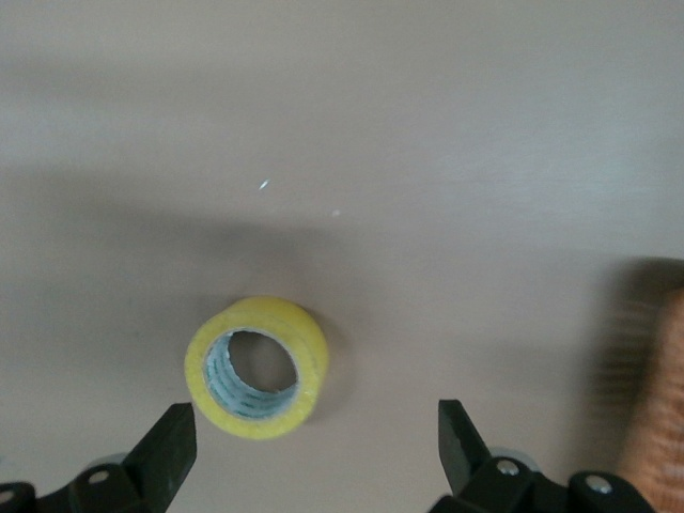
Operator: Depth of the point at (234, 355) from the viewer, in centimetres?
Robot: 35.4
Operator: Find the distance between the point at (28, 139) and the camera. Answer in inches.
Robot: 13.7
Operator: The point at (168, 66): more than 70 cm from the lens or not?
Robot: No.
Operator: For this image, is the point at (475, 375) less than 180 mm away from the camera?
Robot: No.
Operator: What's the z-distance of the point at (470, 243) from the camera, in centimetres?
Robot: 32.4
